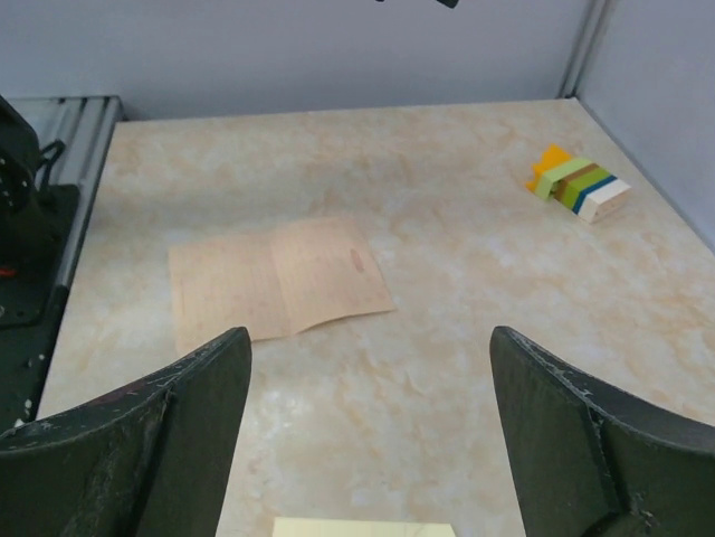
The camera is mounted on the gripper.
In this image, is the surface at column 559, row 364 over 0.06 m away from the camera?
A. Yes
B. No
A
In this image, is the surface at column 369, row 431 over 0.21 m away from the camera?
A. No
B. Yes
B
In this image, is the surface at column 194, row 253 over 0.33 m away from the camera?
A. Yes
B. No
A
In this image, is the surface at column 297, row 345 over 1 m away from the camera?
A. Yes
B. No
B
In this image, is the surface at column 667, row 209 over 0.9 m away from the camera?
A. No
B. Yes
A
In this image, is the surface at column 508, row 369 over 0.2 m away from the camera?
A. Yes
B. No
B
